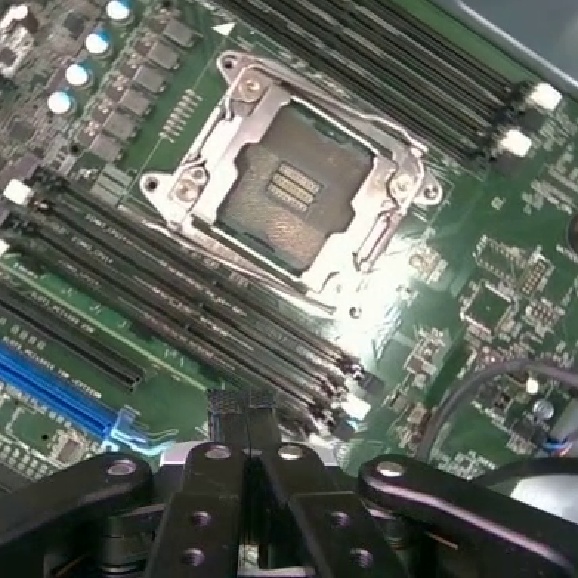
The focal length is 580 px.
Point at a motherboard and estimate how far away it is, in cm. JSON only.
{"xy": [181, 155], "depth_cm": 22.7}
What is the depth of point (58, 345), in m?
0.226
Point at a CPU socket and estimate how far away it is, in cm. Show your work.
Position in the image: (293, 189)
Endpoints: (246, 274), (339, 97)
Span in pixels = √((339 - 246)² + (274 - 97)²) = 200 px
Physical span ≈ 7.7 cm
Depth = focal length · physical span / span in pixels = 580 · 7.7 / 200 = 22.3 cm
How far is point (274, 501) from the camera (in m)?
0.095
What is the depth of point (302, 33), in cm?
22.6
